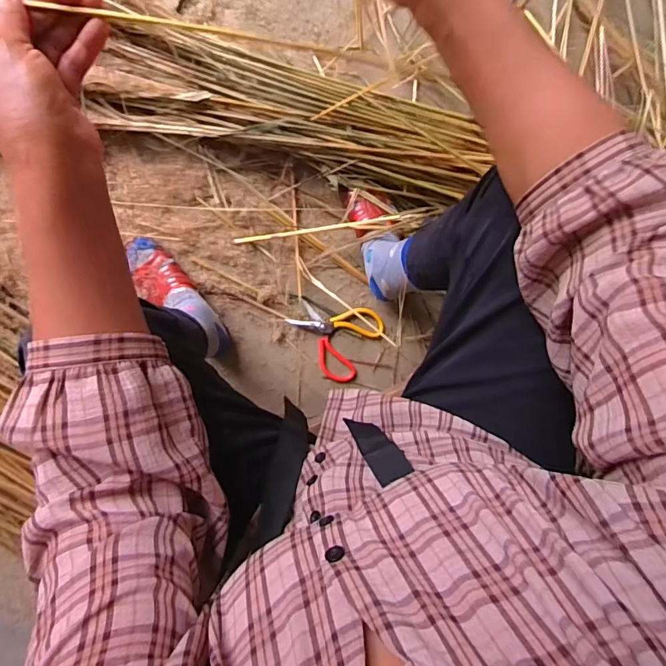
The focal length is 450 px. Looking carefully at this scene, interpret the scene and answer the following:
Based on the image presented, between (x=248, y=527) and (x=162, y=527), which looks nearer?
(x=162, y=527)

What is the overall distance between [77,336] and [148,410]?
0.219ft

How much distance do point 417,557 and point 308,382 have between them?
2.130ft

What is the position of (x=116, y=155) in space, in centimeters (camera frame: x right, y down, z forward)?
(-37.5, -30.8, 77.5)

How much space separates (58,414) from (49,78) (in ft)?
0.674

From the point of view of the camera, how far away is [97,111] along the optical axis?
2.357ft

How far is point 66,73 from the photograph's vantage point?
312mm

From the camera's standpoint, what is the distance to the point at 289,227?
0.830 metres

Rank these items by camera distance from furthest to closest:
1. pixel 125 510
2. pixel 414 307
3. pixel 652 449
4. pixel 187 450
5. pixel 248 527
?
pixel 414 307 > pixel 248 527 > pixel 187 450 > pixel 125 510 > pixel 652 449

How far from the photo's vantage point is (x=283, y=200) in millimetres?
817

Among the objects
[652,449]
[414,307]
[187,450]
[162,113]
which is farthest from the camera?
[414,307]

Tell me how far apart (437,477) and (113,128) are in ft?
2.449

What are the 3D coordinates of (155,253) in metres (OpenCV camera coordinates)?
(-0.308, -0.138, 0.778)

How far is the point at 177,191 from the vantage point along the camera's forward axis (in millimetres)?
793

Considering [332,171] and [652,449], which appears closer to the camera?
[652,449]

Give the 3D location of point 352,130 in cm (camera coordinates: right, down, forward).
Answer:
(3.3, -34.2, 75.6)

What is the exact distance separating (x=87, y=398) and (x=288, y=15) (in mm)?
781

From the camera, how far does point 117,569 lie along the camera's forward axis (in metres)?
0.265

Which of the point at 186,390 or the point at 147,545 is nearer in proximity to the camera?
the point at 147,545

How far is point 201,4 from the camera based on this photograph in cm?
77.1

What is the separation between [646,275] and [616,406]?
8.1cm

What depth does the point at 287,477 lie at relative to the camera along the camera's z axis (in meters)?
0.441

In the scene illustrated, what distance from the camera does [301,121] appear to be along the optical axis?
29.07 inches
